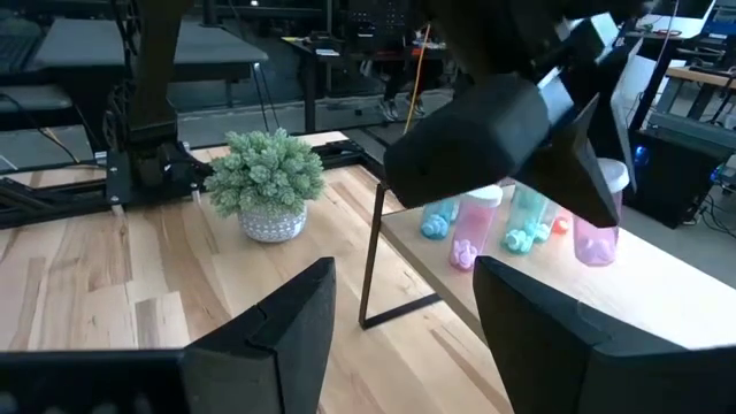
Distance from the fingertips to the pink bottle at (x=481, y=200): 5 inches.
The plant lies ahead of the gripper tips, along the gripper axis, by 13 inches.
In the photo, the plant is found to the left of the gripper.
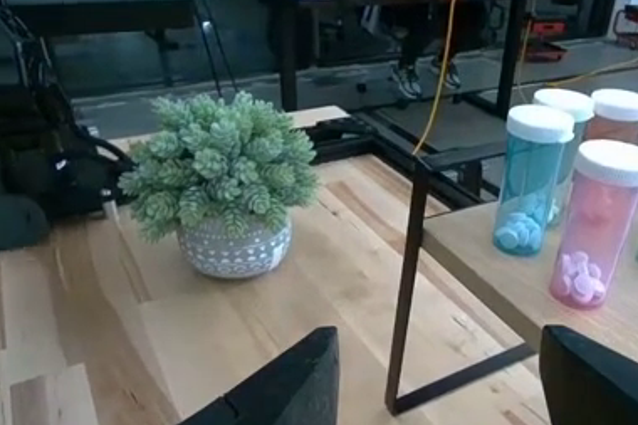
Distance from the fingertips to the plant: 13 inches.
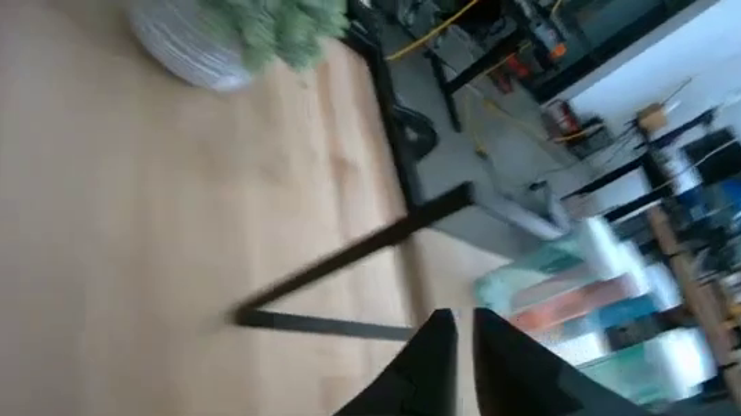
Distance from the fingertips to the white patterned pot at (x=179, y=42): 11 inches.
